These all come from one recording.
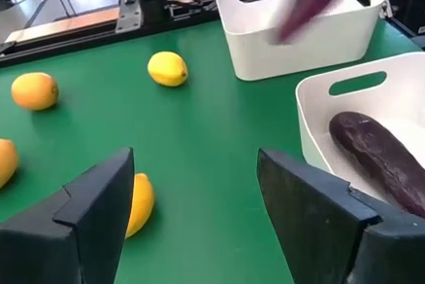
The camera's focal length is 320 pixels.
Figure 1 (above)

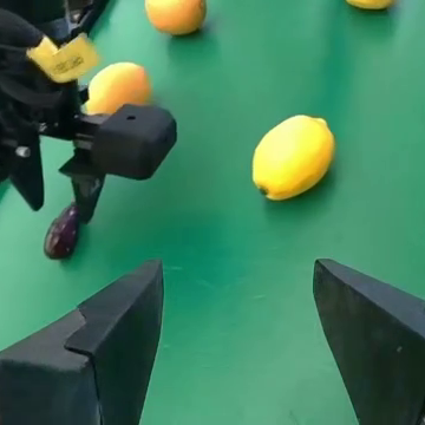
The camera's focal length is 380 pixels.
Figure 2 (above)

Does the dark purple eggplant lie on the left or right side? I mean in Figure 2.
left
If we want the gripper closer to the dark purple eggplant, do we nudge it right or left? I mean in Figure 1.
right
